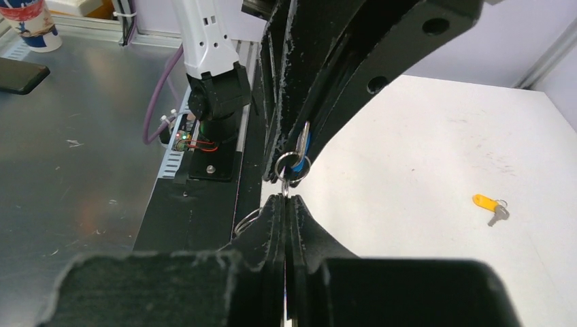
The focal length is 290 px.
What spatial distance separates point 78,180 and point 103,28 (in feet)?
1.46

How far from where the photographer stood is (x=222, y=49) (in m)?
0.41

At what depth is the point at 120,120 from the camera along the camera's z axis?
0.53 metres

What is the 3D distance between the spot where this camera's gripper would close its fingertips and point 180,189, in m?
0.35

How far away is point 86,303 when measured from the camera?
0.03 m

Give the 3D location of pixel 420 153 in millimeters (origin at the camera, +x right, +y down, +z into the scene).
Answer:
(253, -24, 565)

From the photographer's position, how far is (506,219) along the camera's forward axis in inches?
19.43

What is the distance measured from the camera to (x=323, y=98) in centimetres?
13.0

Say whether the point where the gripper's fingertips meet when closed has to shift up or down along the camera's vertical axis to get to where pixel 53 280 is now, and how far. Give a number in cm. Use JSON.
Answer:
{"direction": "down", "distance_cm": 12.5}

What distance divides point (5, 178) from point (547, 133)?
3.370 ft

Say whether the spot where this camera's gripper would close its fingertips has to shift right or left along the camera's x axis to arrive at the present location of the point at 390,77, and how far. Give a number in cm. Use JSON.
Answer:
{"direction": "right", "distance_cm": 4.2}

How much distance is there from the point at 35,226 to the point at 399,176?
22.23 inches

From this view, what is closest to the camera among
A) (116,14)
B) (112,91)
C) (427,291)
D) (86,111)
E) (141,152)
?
(427,291)

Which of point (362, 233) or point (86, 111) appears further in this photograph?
point (86, 111)

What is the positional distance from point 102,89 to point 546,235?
846mm

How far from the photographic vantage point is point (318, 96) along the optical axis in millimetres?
128

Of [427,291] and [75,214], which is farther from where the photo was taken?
[75,214]

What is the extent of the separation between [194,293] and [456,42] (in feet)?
2.78

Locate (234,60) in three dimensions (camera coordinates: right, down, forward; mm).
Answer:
(-80, -154, 426)

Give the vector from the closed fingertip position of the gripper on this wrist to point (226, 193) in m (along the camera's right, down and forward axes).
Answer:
(-0.098, 0.025, 0.317)

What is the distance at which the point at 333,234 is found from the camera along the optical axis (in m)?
0.44

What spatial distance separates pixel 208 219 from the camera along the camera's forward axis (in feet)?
1.43

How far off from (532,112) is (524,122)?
0.187 feet

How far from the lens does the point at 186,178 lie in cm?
47.2

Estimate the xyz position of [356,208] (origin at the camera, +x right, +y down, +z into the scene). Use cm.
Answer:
(10.8, 6.9, 47.4)

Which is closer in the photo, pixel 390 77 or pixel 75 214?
pixel 390 77

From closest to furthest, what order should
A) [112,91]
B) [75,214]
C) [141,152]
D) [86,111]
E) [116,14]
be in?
[75,214]
[141,152]
[86,111]
[112,91]
[116,14]
